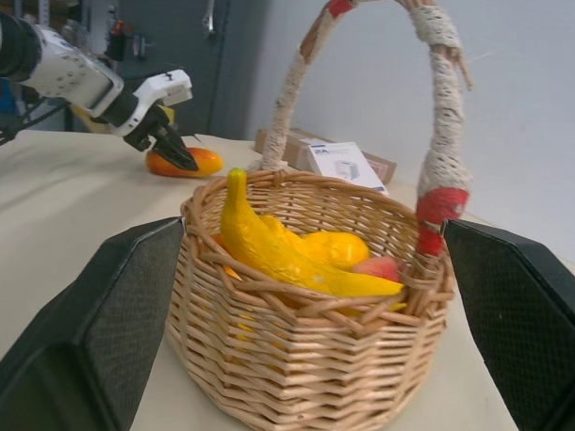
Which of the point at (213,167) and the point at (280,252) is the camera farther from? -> The point at (213,167), by depth.
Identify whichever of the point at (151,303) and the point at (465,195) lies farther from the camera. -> The point at (465,195), it's more distant.
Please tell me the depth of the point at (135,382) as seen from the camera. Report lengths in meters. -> It's roughly 0.069 m from the lens.
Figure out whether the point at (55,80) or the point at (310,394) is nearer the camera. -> Should be the point at (310,394).
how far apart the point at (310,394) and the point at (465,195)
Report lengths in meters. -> roughly 0.128 m
